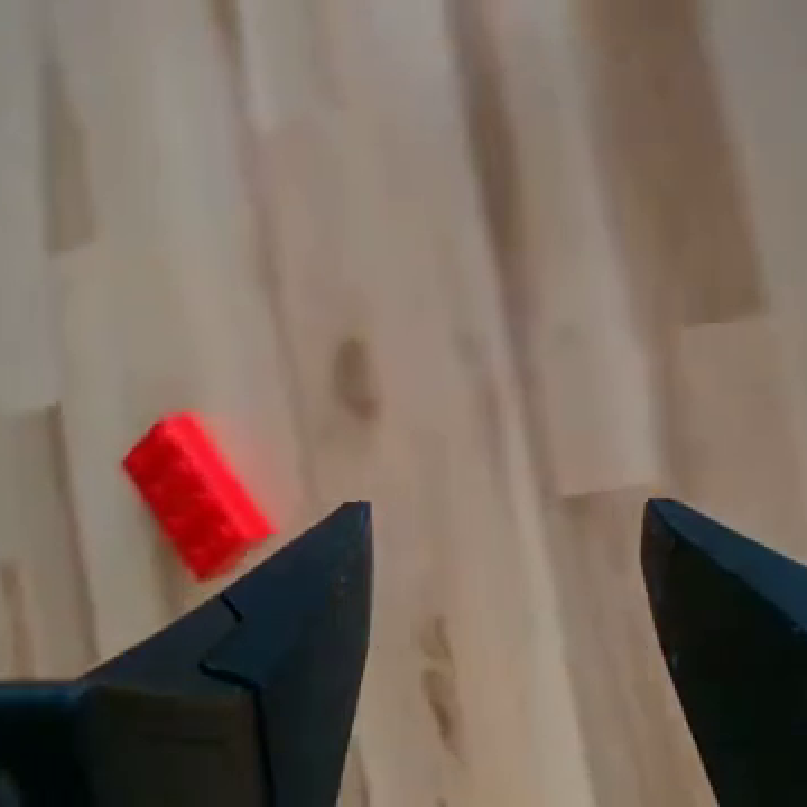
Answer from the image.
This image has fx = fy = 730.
By how much should the gripper move forward to bring its tips level with the red studded block? Report lengths in cm.
approximately 16.2 centimeters
The red studded block sideways from the fingers: how far? Report lengths in cm.
left: 10.4 centimeters
